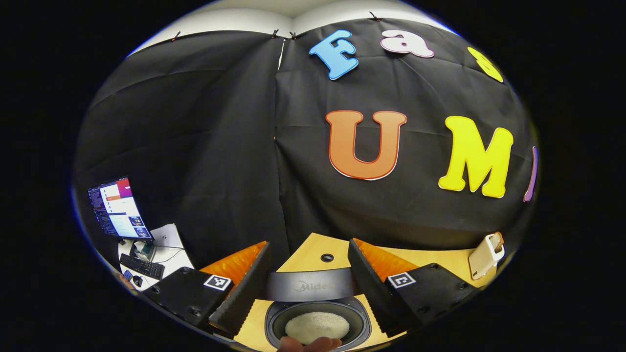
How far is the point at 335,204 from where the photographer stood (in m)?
0.649

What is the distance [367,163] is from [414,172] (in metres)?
0.185

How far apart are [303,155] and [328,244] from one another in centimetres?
45.4

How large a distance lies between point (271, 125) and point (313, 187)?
40.3 centimetres

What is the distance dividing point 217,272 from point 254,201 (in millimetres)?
727

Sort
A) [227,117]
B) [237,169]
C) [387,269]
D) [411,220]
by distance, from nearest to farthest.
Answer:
[387,269] < [411,220] < [227,117] < [237,169]

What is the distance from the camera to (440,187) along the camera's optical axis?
401 millimetres

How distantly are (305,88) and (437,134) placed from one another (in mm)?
599

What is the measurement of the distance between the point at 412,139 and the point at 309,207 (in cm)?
57.6

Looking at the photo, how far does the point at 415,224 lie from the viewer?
480mm

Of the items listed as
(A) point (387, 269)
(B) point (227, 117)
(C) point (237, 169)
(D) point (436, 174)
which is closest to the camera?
(A) point (387, 269)

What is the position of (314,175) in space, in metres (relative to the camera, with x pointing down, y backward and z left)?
(-0.012, -0.674, -0.019)

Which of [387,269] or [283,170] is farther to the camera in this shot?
[283,170]

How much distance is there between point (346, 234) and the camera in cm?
66.9

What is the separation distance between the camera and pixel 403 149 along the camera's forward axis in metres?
0.465

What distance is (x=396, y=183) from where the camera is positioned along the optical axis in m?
0.501

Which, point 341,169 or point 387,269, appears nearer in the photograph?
point 387,269

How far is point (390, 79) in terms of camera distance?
1.367 ft

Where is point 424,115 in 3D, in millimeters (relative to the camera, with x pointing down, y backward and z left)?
(-240, -382, -386)

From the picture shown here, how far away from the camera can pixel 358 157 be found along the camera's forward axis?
574 millimetres

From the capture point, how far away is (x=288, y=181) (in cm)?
77.6

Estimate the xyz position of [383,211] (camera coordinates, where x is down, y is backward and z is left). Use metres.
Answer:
(0.150, -0.546, -0.282)

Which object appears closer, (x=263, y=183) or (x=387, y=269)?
(x=387, y=269)
